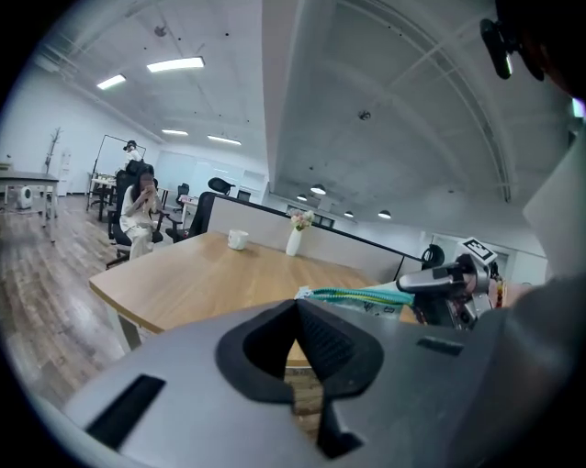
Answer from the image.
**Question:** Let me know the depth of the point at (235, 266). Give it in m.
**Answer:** 0.49

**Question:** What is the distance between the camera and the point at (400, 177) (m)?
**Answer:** 3.58

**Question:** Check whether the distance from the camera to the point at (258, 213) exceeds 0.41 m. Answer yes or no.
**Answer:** yes

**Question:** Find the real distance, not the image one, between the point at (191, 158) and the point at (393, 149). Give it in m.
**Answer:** 6.49

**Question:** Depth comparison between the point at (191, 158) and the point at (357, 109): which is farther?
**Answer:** point at (191, 158)

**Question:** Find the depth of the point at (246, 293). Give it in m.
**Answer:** 0.35

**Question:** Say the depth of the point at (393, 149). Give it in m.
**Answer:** 2.66

